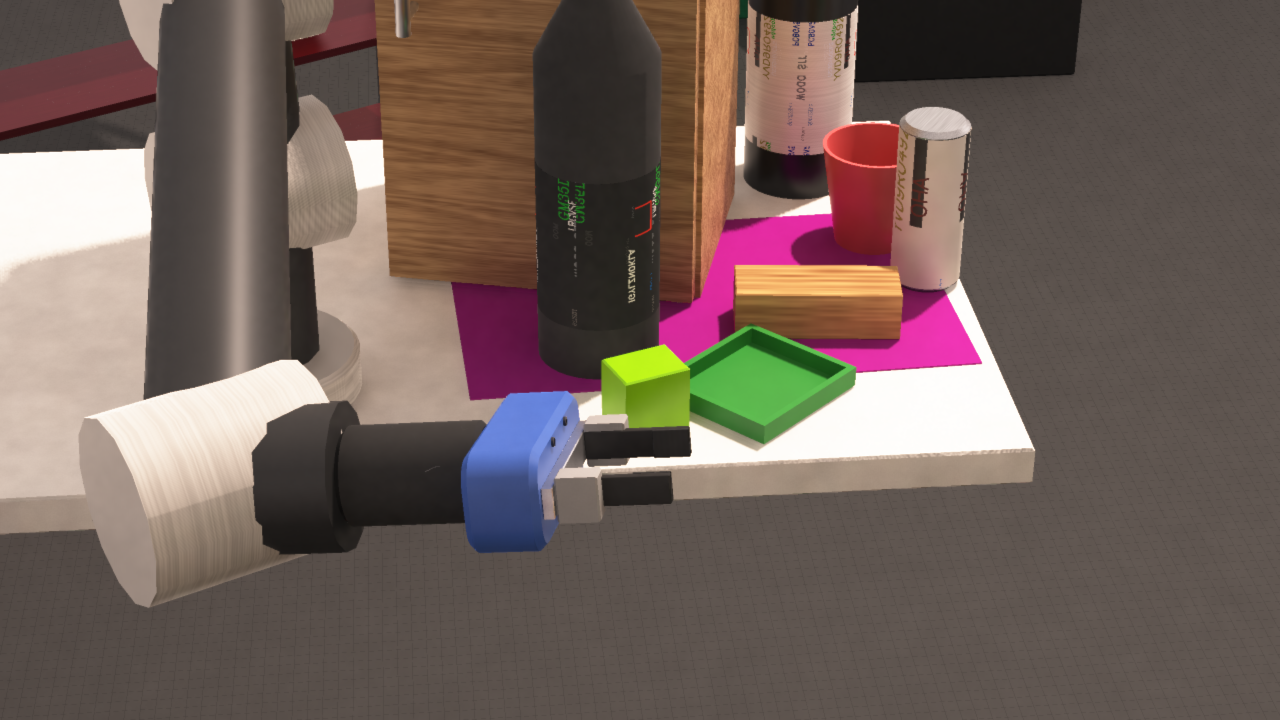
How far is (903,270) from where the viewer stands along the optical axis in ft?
6.036

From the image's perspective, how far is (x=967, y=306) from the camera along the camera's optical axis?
1.830 meters

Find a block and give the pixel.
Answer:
(819, 301)

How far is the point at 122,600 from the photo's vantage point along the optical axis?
8.412ft

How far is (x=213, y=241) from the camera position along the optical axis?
1335mm

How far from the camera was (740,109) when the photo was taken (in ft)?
11.966

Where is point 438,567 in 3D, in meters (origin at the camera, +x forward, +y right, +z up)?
(2.618, -0.218, -0.224)

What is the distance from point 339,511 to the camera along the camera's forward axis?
4.041ft

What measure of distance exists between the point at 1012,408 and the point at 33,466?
2.215 ft

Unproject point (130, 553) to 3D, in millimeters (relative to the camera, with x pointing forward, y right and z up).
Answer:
(1232, -259, -98)

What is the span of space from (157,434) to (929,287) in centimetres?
78.6

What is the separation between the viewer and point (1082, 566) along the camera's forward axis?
262.5 cm

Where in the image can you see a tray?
(763, 382)

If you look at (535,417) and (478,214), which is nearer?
(535,417)

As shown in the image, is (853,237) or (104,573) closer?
(853,237)

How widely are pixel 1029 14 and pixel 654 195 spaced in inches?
84.21

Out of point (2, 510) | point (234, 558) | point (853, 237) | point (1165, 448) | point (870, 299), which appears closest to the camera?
point (234, 558)

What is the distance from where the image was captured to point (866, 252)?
1897 mm

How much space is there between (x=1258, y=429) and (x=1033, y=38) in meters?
1.038
